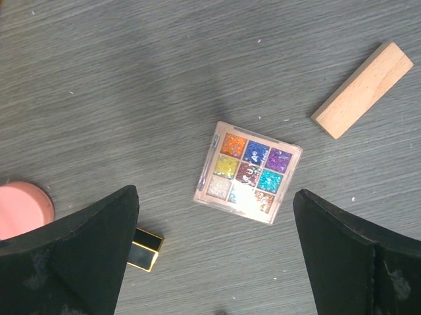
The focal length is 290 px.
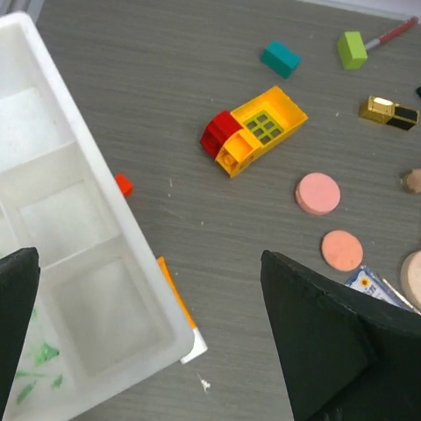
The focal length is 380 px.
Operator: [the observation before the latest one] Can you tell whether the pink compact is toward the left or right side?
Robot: Left
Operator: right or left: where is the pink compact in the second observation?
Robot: Right
